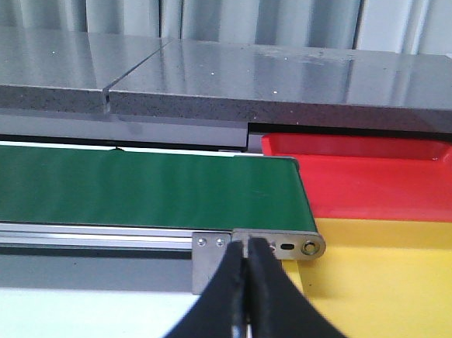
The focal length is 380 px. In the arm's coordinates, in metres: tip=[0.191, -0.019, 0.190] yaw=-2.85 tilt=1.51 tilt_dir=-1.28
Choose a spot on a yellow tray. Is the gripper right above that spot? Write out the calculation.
Yellow tray: pixel (405, 288)
Going straight down, the gripper lands: below the image
Error right in the image ≈ 0.154 m
Error up in the image ≈ 0.194 m
Image right, in the arm's axes = (cos(yaw), sin(yaw)) = (cos(-2.85), sin(-2.85)) = (-0.958, -0.287)
Image up, in the arm's axes = (-sin(yaw), cos(yaw)) = (0.287, -0.958)
Move = error right × image right + error up × image up = 0.154 × (-0.958, -0.287) + 0.194 × (0.287, -0.958) = (-0.092, -0.230) m
Goal = tip + move = (0.191, -0.019) + (-0.092, -0.230) = (0.099, -0.249) m
Length of the move = √((-0.092)² + (-0.230)²) = 0.248 m
Lined up (within 0.02 m)? 0.248 ≥ 0.02, so no
